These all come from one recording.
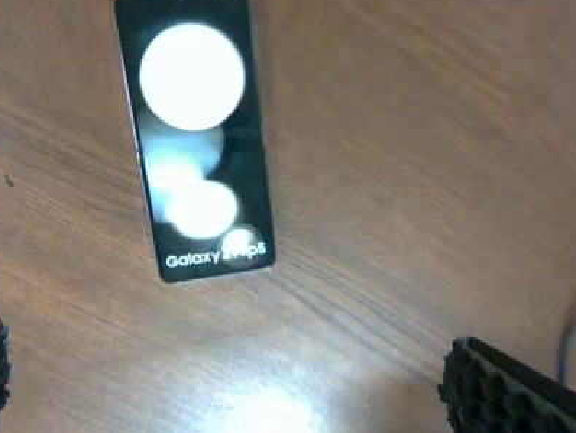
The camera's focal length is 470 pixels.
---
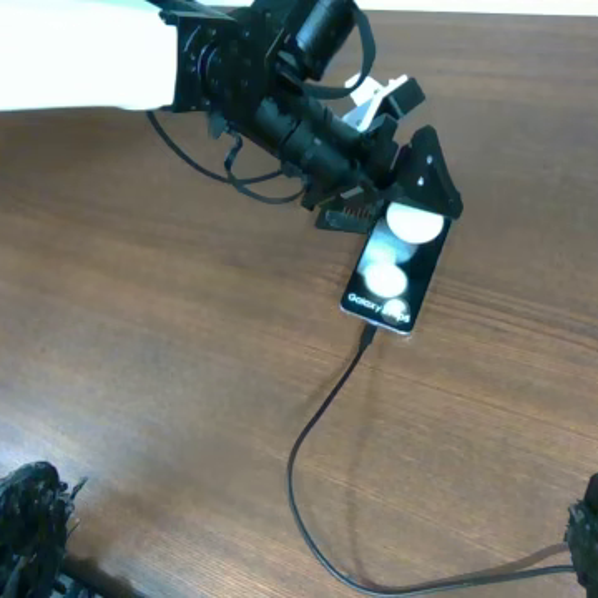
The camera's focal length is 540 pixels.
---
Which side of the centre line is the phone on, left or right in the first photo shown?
left
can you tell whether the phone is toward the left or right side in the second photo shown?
right
